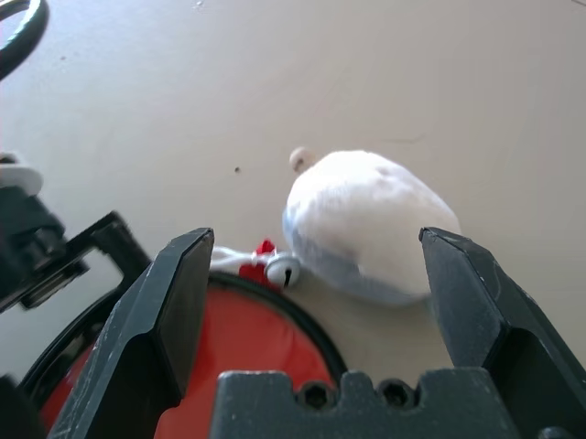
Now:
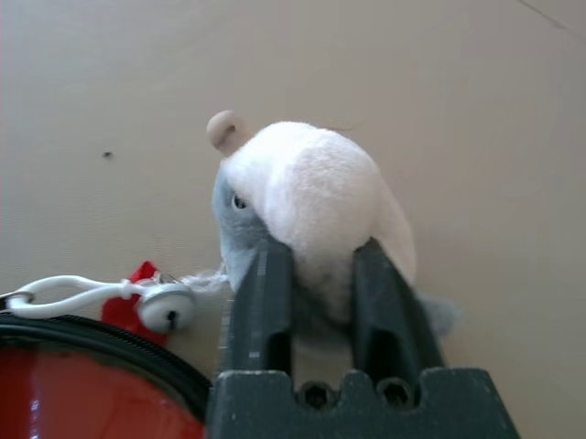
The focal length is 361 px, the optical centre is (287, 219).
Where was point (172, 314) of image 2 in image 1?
[287, 271]
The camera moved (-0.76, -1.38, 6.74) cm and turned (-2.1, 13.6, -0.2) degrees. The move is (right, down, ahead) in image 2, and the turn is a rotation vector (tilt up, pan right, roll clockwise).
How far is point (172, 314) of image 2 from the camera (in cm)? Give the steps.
Same point in image 1: (287, 271)
Lens distortion: small
Corrected for the turn = (287, 271) rotated by (2.1, -13.6, 0.2) degrees = (200, 259)
Shift in y = 259 - 314 = -55 px
Pixels from centre = 259 - 219 = 40 px
Depth = (focal length × move down - pixels from centre × move ahead) / shift = (361 × (-1.38) - 40 × 6.74) / (-55) = (-498.18 - 269.6) / (-55) = -767.78 / (-55) = 14.0 cm
